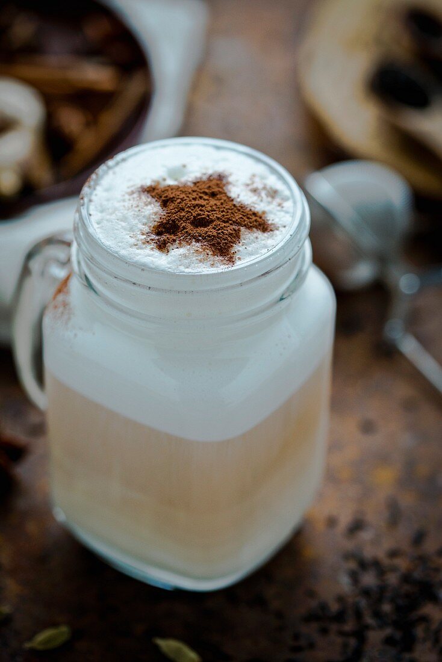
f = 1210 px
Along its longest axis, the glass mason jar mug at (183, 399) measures 5.1 in.
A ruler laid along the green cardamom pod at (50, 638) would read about 0.6 in.
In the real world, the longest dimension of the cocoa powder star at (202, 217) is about 1.5 in.
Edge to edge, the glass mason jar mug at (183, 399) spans 3.3 in.
